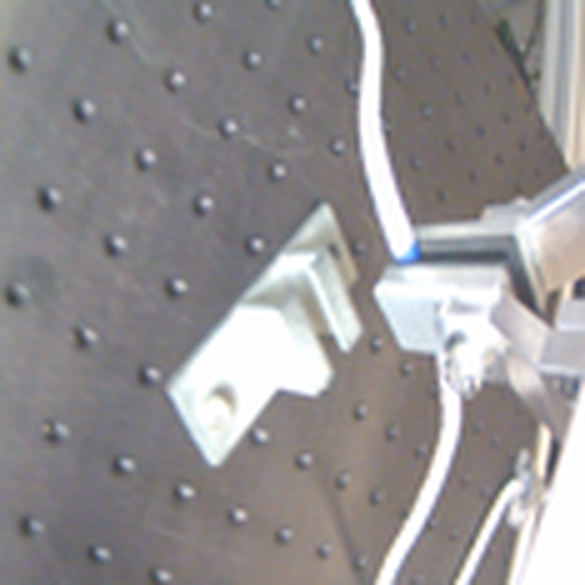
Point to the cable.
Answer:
[377, 92]

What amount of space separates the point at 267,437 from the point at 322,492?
0.04 metres

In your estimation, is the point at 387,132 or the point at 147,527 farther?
the point at 387,132

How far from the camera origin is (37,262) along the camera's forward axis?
0.15 metres

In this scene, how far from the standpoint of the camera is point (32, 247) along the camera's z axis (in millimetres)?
149

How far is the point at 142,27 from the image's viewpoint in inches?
6.69

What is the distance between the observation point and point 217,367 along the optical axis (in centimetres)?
18.6

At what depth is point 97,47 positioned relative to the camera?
16.0 cm

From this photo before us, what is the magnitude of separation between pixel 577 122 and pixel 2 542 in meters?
0.49

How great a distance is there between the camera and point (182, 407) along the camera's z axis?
0.585ft

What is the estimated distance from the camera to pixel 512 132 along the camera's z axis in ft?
1.06

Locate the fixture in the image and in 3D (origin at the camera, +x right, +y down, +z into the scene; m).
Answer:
(262, 342), at (-0.011, 0.013, 0.190)

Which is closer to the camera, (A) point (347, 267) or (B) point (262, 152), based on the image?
(B) point (262, 152)

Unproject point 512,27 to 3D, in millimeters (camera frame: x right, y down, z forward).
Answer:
(446, -403, 971)

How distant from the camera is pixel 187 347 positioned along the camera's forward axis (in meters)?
0.18

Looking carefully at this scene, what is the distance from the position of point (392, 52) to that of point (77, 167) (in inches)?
6.28

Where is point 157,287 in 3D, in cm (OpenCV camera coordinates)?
(-4.5, -0.1, 17.5)

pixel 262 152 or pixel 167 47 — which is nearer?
pixel 167 47

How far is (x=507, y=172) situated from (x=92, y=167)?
0.841 feet
